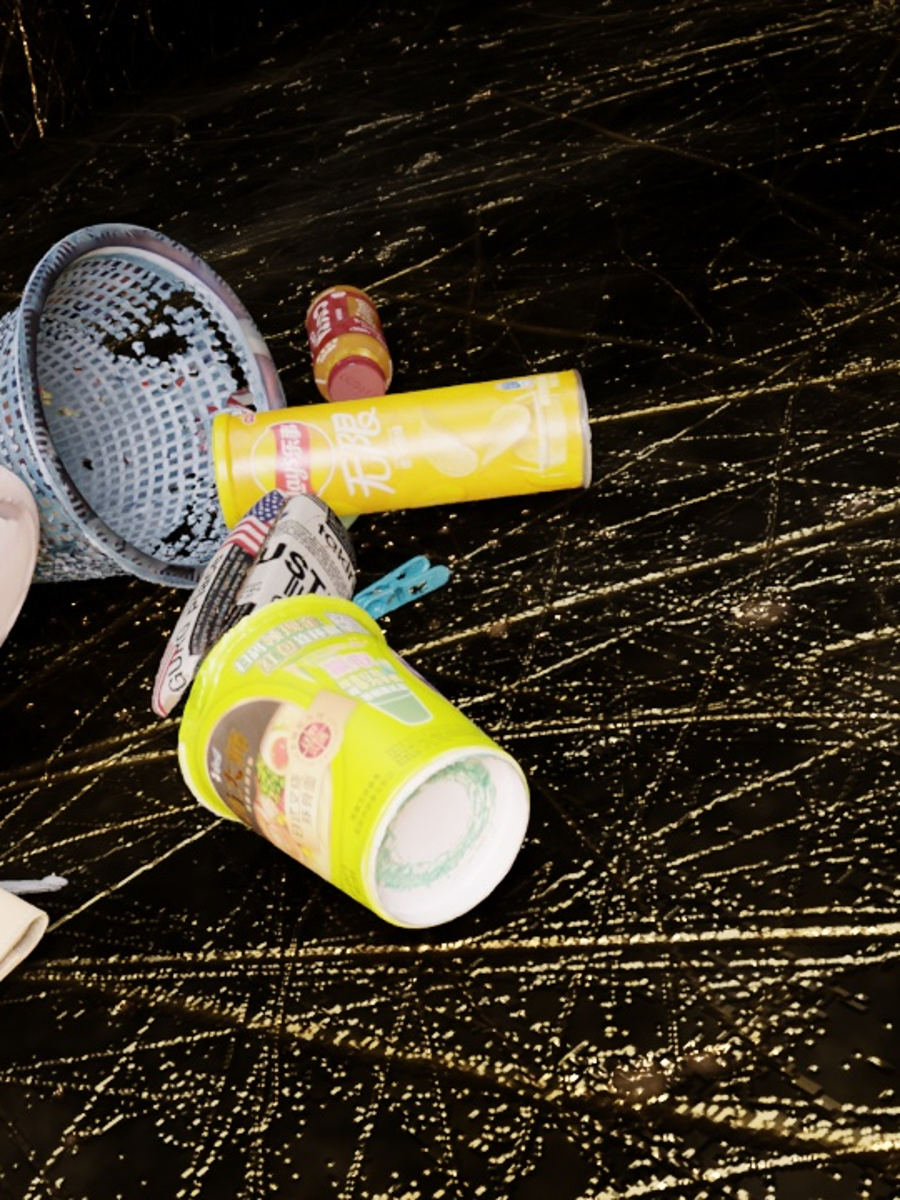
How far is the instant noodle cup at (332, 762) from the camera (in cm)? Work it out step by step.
Opposite edges: (217, 641), (479, 903)
Actual size across the line of sight ≈ 15.3 cm
Size in the image = sqrt((479 - 217)^2 + (903 - 641)^2) = 371 px
Focal length ≈ 1530 px
Distance from the camera = focal length * actual size / size in the image = 1530 * 15.3 / 371 = 63.1 cm
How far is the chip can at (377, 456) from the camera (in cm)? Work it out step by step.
Opposite edges: (213, 475), (589, 428)
Actual size across the line of sight ≈ 22.1 cm
Size in the image = sqrt((589 - 213)^2 + (475 - 428)^2) = 379 px
Distance from the camera = focal length * actual size / size in the image = 1530 * 22.1 / 379 = 89.2 cm
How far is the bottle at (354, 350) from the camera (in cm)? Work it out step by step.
Opposite edges: (346, 285), (346, 400)
Actual size across the line of sight ≈ 8.6 cm
Size in the image = 400 - 285 = 115 px
Distance from the camera = focal length * actual size / size in the image = 1530 * 8.6 / 115 = 114.4 cm
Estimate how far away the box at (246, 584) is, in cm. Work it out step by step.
Opposite edges: (152, 686), (355, 554)
Actual size across the line of sight ≈ 12.9 cm
Size in the image = sqrt((355 - 152)^2 + (686 - 554)^2) = 242 px
Distance from the camera = focal length * actual size / size in the image = 1530 * 12.9 / 242 = 81.6 cm
